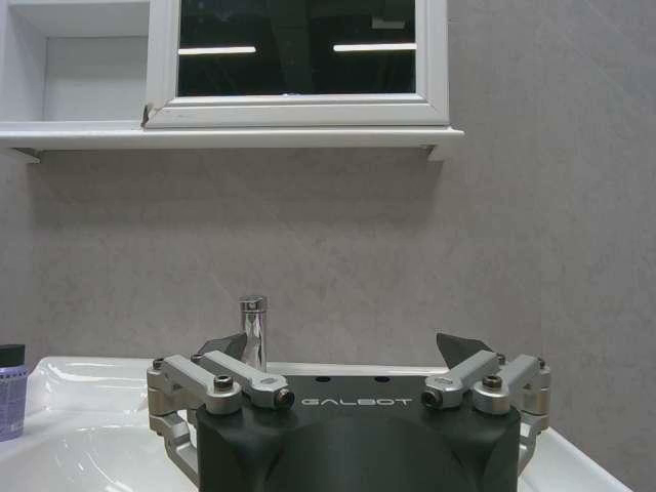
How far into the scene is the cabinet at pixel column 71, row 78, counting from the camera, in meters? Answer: About 0.767 m from the camera.
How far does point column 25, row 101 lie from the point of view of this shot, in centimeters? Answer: The camera is 71.2 cm from point column 25, row 101.
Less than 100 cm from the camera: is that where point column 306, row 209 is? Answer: Yes
